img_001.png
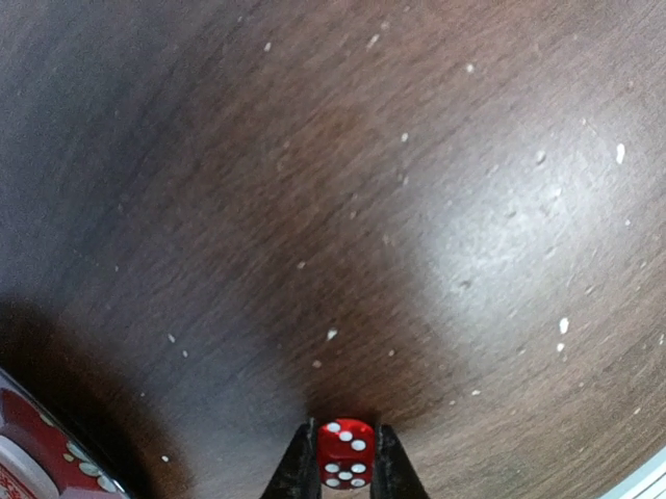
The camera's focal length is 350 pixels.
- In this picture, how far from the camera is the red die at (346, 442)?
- About 3.5 in.
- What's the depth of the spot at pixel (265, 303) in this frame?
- Depth: 3.3 in.
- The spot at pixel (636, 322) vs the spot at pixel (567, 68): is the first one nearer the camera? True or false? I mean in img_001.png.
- false
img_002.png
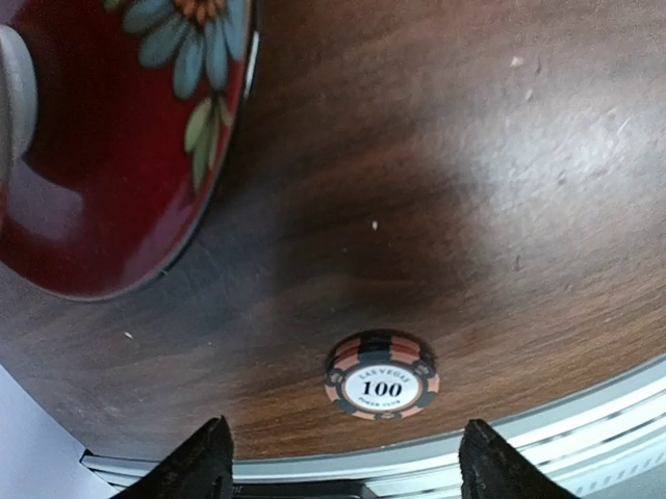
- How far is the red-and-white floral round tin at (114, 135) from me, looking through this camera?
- Its depth is about 3.0 in.
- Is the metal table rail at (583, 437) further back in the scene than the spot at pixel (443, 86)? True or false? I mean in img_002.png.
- true
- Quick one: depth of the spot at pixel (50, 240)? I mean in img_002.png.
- Estimated at 3.6 in.
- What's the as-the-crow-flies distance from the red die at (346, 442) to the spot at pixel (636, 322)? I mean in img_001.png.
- The distance is about 3.9 in.
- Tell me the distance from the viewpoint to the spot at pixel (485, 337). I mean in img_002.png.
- I'd estimate 4.3 in.
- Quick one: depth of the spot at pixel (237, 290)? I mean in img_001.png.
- I'd say 3.3 in.
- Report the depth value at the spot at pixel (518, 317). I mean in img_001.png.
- Looks like 3.3 in.
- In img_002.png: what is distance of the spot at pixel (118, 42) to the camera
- Around 2.5 in.
